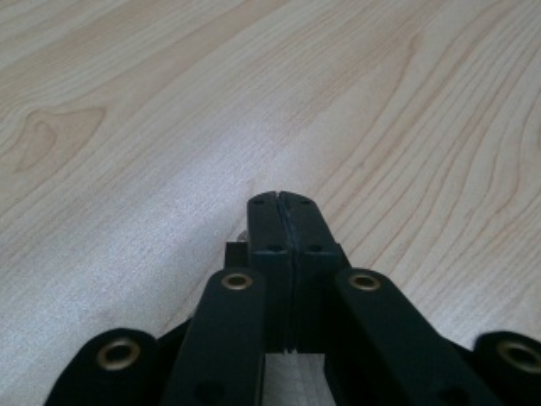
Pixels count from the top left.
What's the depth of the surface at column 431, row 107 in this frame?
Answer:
16.3 centimetres
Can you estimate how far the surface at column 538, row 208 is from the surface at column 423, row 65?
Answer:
7.7 centimetres
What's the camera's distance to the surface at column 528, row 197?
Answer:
15.1 centimetres
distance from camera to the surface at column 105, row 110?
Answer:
13.7 centimetres
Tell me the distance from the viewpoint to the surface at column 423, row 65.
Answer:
17.3 centimetres
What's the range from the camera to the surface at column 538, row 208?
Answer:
14.9 centimetres
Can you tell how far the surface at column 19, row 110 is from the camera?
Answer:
13.1 centimetres
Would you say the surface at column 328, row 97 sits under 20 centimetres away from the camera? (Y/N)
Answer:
Y
